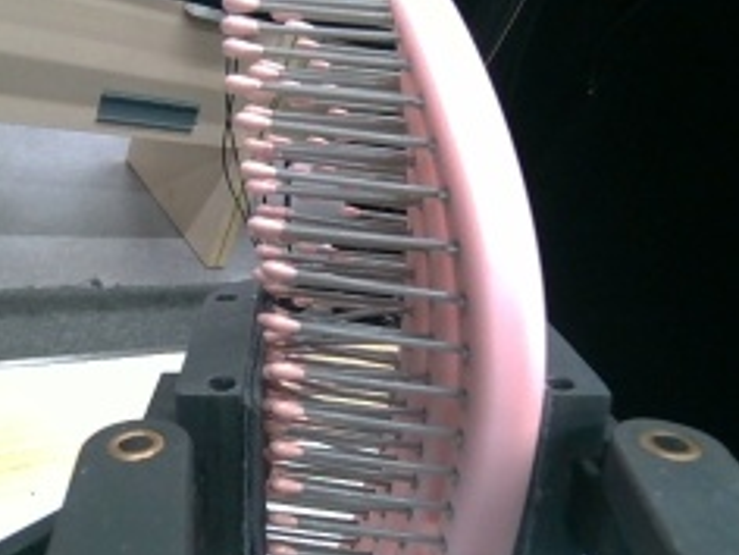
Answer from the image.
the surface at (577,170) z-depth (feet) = 4.5
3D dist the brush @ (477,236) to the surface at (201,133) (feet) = 4.8
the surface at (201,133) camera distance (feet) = 4.8
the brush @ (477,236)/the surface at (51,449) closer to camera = brush @ (477,236)
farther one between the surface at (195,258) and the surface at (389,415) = surface at (195,258)
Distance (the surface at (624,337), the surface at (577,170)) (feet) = 1.1
